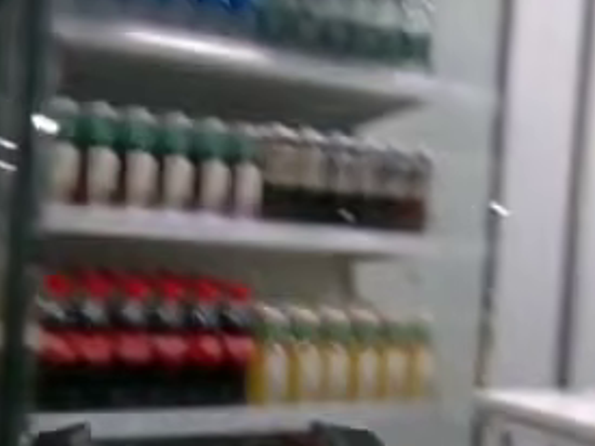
- Of the two, the point at x=522, y=425 and the point at x=46, y=304, which one is farther back?
= point at x=522, y=425
- What's the camera depth reading for the point at x=280, y=100, in m? Number only.
= 1.64
- Work out how far the point at x=464, y=113 is from the camera's viewpoint. (in m) Number only.
= 1.69
- For the log: distance between the point at x=522, y=425 and the point at x=280, y=100, in m? Number only.
= 0.83
- Checking: how far is the point at x=531, y=382 from my camera right now, in m? Number only.
= 2.58
- Need to know the nearer one: the point at x=96, y=61 or the point at x=552, y=115.
= point at x=96, y=61
- Could you work out the distance between the point at x=464, y=113 and the point at x=96, y=61, in m? Number only.
= 0.83
